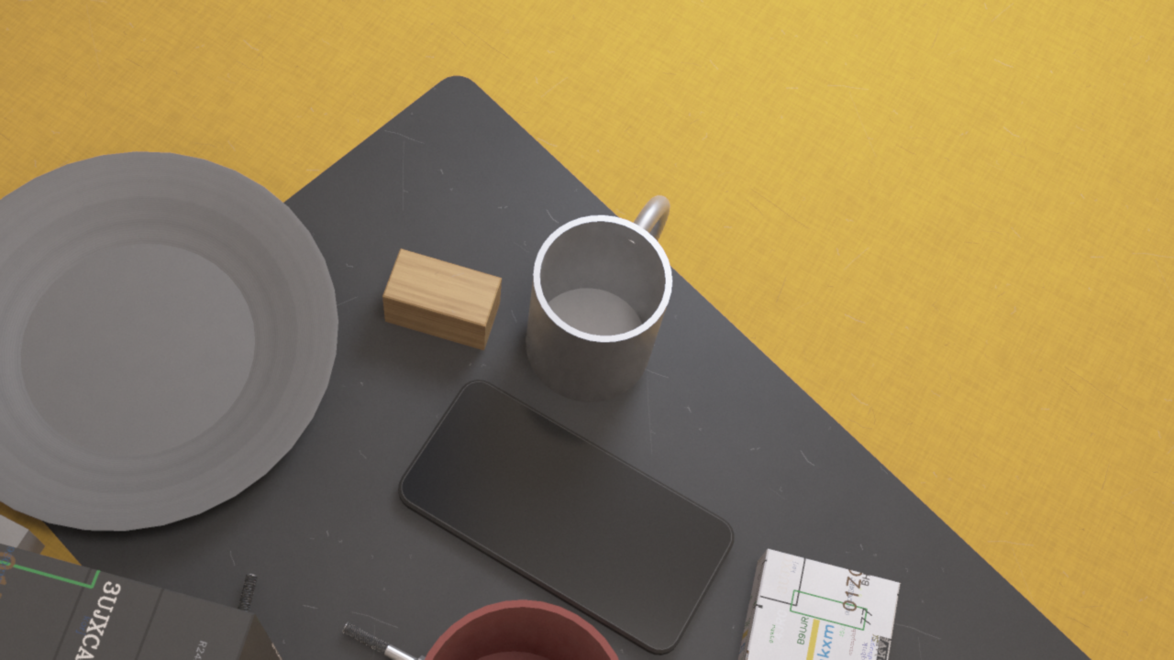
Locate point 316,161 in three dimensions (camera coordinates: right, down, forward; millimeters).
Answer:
(-149, -93, 814)

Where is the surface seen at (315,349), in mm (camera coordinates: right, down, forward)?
(-138, 10, 750)

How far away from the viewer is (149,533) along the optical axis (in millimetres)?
727

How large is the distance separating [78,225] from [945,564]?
0.484 meters

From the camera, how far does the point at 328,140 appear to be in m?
0.820

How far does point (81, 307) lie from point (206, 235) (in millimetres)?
74

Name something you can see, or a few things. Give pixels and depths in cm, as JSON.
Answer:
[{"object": "plate", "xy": [153, 339], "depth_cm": 76.2}, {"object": "bolt", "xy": [377, 643], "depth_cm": 70.9}]

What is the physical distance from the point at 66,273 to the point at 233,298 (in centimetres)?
8.8

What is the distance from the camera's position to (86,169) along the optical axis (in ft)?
2.541

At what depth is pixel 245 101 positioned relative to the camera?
2.706 feet

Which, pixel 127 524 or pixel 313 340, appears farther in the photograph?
pixel 313 340

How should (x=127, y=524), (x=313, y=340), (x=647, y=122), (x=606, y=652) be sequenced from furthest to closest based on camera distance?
(x=647, y=122)
(x=313, y=340)
(x=127, y=524)
(x=606, y=652)

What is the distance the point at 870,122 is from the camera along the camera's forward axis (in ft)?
2.800

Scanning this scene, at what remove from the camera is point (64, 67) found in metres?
0.824

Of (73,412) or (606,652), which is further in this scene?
(73,412)

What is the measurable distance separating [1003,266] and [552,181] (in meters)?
0.257

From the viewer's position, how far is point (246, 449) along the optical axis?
0.731 meters

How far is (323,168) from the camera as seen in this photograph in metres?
0.813
